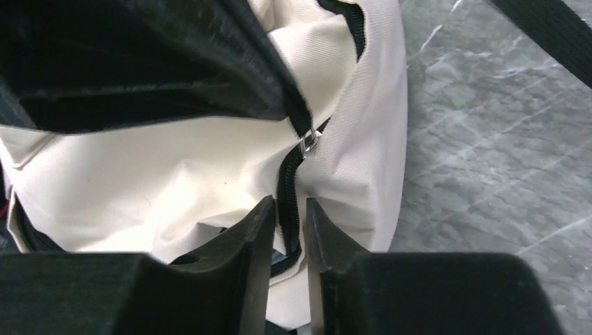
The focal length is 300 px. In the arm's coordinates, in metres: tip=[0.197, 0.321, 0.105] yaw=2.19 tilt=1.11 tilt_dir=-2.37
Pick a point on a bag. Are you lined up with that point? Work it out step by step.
Bag: at (138, 188)
Spot straight below the gripper: (289, 204)
Error right in the image ~ -0.135 m
Error up in the image ~ 0.018 m
Image right, in the arm's axes = (cos(yaw), sin(yaw)) = (cos(2.19), sin(2.19)) = (-0.580, 0.814)
Image up, in the arm's axes = (-sin(yaw), cos(yaw)) = (-0.814, -0.580)
Move = error right * image right + error up * image up = -0.135 * (-0.580, 0.814) + 0.018 * (-0.814, -0.580) = (0.064, -0.120) m
Goal = tip + move = (0.197, 0.321) + (0.064, -0.120) = (0.261, 0.201) m
Length of the move = sqrt(0.064**2 + (-0.120)**2) = 0.136 m
Lined up (within 0.02 m)? 0.136 >= 0.02, so no
